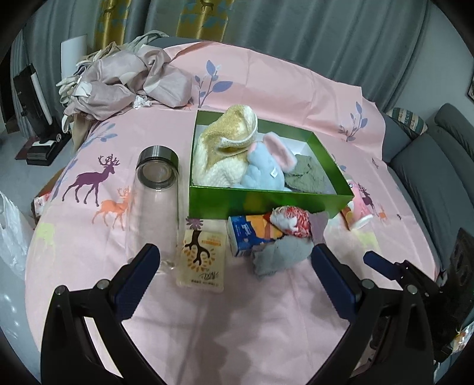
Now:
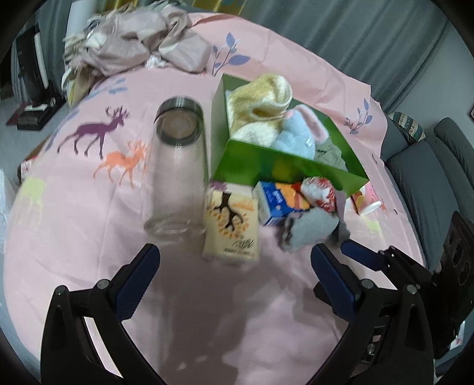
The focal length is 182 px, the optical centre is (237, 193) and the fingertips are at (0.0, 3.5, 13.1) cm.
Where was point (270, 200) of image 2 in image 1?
[238, 233]
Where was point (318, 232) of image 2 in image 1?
[288, 260]
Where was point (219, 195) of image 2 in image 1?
[190, 234]
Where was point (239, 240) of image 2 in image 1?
[204, 273]
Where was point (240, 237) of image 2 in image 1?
[205, 270]
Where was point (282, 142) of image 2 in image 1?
[249, 176]
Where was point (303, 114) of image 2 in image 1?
[270, 143]
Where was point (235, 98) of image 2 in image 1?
[206, 136]
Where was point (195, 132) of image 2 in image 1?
[171, 176]
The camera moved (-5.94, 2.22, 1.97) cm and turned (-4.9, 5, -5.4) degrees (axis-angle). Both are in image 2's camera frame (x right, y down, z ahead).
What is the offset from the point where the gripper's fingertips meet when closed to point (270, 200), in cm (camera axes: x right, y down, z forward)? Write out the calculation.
In image 1: (238, 233)
Lens distortion: small
Corrected for the turn = (238, 233) rotated by (4.9, -5, 5.4) degrees = (219, 216)
Shift in x = 219 - 270 = -51 px
Pixels from centre = 219 - 237 = -18 px
Depth = (focal length · move right - pixels from centre · move ahead) / shift = (182 · (-5.94) - (-18) · 1.97) / (-51) = (-1081.08 - (-35.46)) / (-51) = -1045.62 / (-51) = 20.5 cm
Right of the camera = (x - centre x) · depth / focal length = (270 - 237) · 20.5 / 182 = 3.7 cm
Down from the camera = (y - centre y) · depth / focal length = (200 - 193) · 20.5 / 182 = 0.8 cm
Offset = (right, down, depth) - fingertips = (3.7, 0.8, 20.5) - (0.0, 3.5, 13.1) = (3.7, -2.7, 7.4) cm
Between the fingers? no
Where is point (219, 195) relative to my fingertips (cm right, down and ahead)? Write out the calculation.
In image 1: (190, 234)
Lens distortion: small
Corrected for the turn = (190, 234) rotated by (4.9, -5, 5.4) degrees = (170, 213)
Shift in x = 170 - 219 = -49 px
Pixels from centre = 170 - 237 = -67 px
Depth = (focal length · move right - pixels from centre · move ahead) / shift = (182 · (-5.94) - (-67) · 1.97) / (-49) = (-1081.08 - (-131.99)) / (-49) = -949.09 / (-49) = 19.4 cm
Right of the camera = (x - centre x) · depth / focal length = (219 - 237) · 19.4 / 182 = -1.9 cm
Down from the camera = (y - centre y) · depth / focal length = (195 - 193) · 19.4 / 182 = 0.2 cm
Offset = (right, down, depth) - fingertips = (-1.9, 0.2, 19.4) - (0.0, 3.5, 13.1) = (-1.9, -3.3, 6.3) cm
Between the fingers? no
